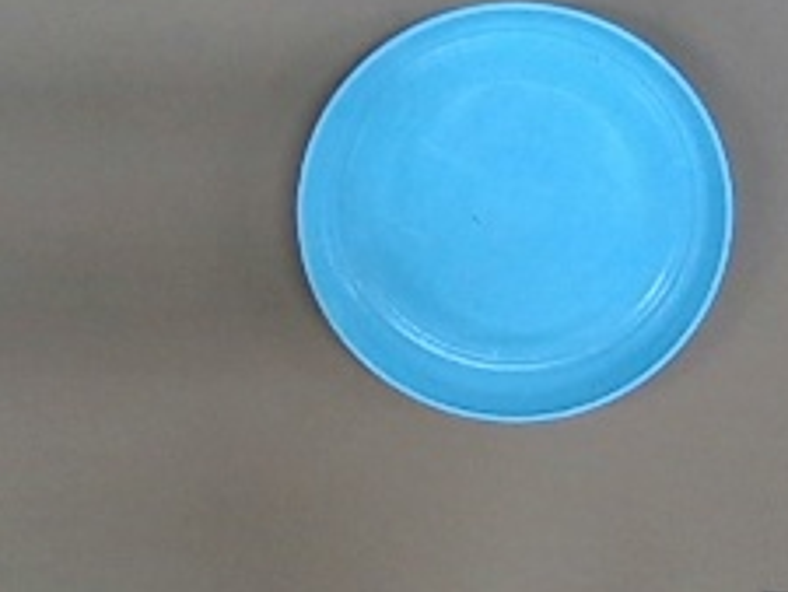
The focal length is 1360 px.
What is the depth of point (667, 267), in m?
0.63
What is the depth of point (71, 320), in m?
0.66
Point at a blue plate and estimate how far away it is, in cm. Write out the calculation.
Position in the image: (516, 173)
Opposite edges: (299, 213), (730, 213)
Span in the image = 730 - 299 = 431 px
Real span ~ 19.5 cm
Depth = focal length * real span / span in the image = 1360 * 19.5 / 431 = 61.5 cm
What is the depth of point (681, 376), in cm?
65.3
